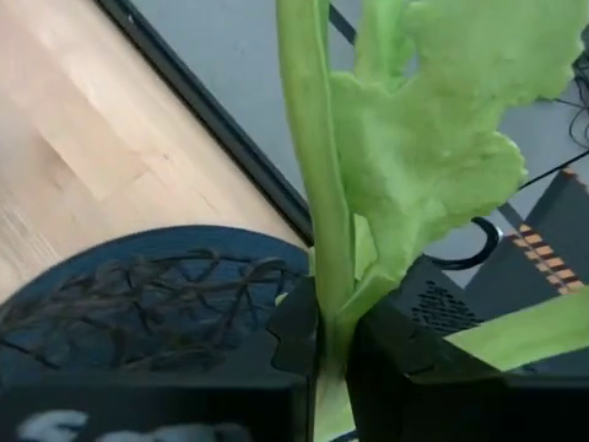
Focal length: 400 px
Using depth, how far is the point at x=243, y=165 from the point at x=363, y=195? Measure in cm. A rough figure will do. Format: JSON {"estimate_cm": 29}
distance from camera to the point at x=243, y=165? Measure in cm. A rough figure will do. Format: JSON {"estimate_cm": 36}
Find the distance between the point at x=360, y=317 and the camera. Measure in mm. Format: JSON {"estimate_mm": 81}
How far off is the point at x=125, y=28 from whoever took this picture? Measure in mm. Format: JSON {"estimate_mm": 355}
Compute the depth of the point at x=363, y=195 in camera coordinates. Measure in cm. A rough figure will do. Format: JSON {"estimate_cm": 8}
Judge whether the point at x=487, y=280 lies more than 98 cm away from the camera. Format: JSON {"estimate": true}
